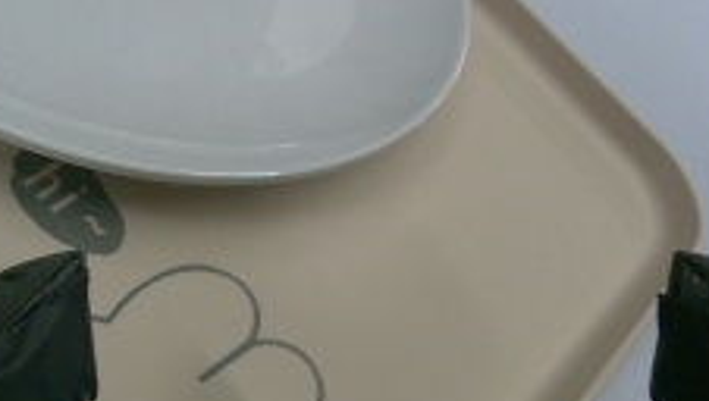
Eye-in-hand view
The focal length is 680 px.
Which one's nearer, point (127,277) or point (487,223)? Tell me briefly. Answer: Point (127,277), it seems.
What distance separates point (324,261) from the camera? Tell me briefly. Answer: Depth: 17.5 centimeters.
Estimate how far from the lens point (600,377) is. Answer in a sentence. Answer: It's about 17.9 centimeters away.
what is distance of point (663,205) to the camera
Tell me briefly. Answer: 24.7 centimeters.
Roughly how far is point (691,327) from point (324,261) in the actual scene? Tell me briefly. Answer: About 10.2 centimeters.
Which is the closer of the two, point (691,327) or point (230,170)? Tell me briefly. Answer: Should be point (691,327).
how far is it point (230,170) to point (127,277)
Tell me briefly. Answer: About 3.4 centimeters, straight-line.
